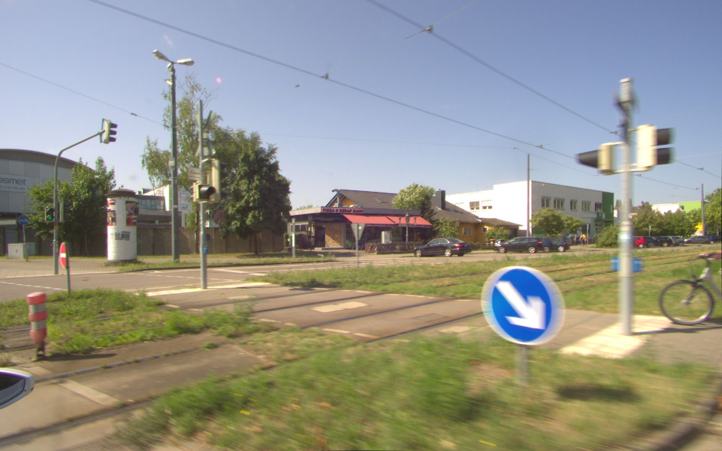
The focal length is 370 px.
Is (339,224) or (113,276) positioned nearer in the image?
(113,276)

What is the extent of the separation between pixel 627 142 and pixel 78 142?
18.5 metres

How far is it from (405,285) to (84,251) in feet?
107

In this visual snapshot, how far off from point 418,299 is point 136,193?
66.4ft

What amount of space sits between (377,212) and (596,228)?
51.2 metres

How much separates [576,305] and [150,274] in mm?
14837

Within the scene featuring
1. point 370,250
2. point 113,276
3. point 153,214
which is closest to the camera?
point 113,276

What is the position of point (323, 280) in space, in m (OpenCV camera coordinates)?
(-1.23, 1.49, 11.81)

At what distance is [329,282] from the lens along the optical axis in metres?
11.5

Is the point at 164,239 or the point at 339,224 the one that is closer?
the point at 164,239

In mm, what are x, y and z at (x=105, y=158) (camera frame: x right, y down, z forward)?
(-21251, -5869, 30625)

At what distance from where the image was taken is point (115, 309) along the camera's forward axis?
771 centimetres

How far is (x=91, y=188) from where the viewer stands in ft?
94.6

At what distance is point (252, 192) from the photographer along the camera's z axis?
27.6m

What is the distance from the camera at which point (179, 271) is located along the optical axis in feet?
54.4

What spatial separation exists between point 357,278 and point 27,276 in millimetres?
12977

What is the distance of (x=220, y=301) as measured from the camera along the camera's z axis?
8.69m

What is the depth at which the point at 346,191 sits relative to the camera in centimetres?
4934

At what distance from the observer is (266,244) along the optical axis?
33658 mm

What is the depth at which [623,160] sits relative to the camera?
213 inches

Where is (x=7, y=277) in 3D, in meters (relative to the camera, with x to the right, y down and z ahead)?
(-13.48, 1.64, 14.07)

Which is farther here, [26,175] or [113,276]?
[26,175]

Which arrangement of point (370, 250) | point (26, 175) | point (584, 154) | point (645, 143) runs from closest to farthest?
point (645, 143) < point (584, 154) < point (370, 250) < point (26, 175)
